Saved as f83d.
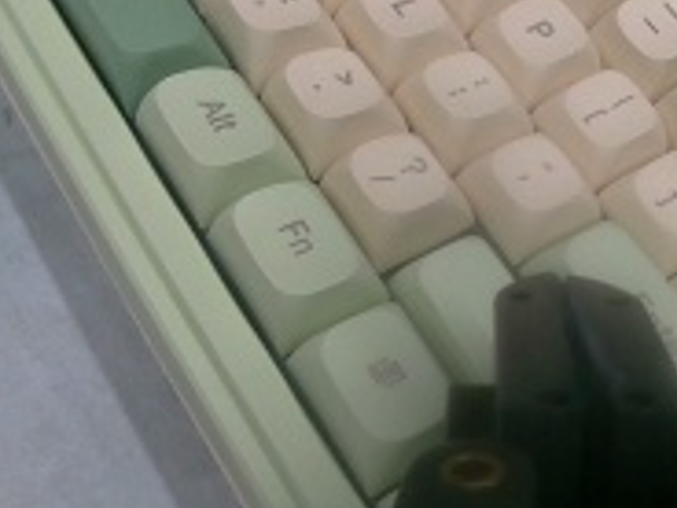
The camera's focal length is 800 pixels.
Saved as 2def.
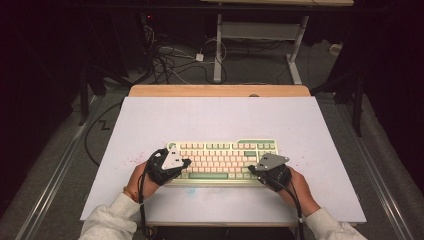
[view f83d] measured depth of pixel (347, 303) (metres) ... 0.111
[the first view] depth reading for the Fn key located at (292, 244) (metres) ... 0.114
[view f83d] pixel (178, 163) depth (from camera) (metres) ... 0.124
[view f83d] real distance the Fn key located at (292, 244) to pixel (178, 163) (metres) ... 0.023
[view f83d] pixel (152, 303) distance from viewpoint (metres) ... 0.119
